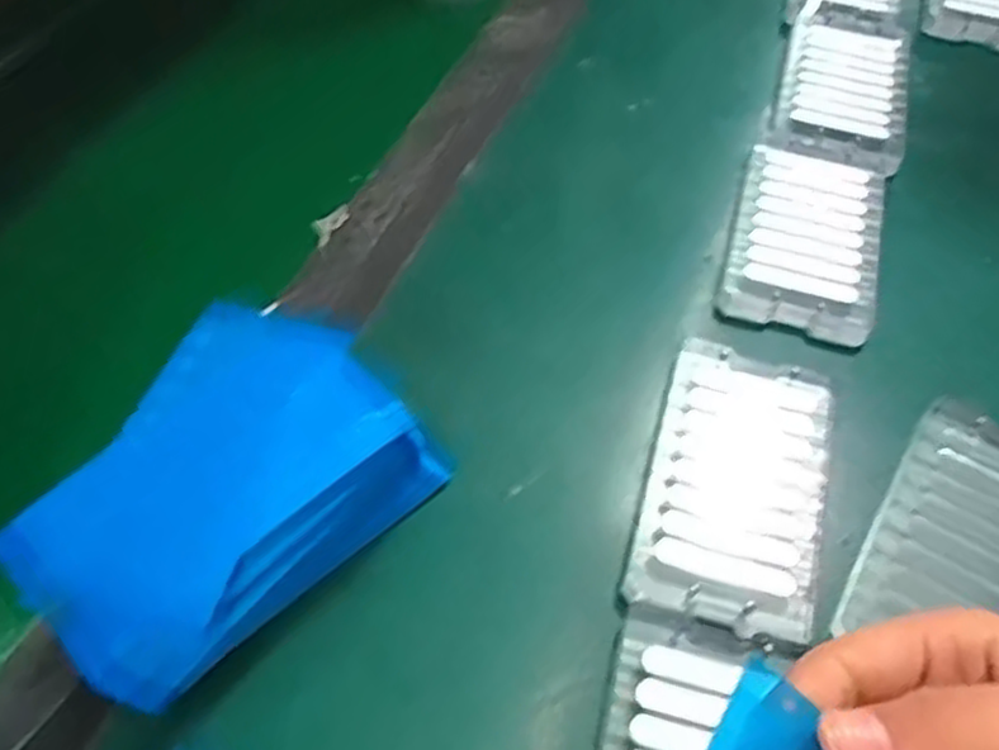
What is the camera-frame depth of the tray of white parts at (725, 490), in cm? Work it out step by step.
Edge pixels: (804, 368), (738, 637)
Physical size parallel to the image plane ≈ 10.9 cm
Size in pixels = √((804 − 738)² + (637 − 368)²) = 277 px
Focal length ≈ 900 px
Depth = focal length × physical size / size in pixels = 900 × 10.9 / 277 = 35.4 cm
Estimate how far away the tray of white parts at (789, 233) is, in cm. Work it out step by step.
Edge pixels: (831, 160), (790, 327)
Physical size parallel to the image plane ≈ 8.4 cm
Size in pixels = √((831 − 790)² + (327 − 160)²) = 172 px
Depth = focal length × physical size / size in pixels = 900 × 8.4 / 172 = 44.0 cm
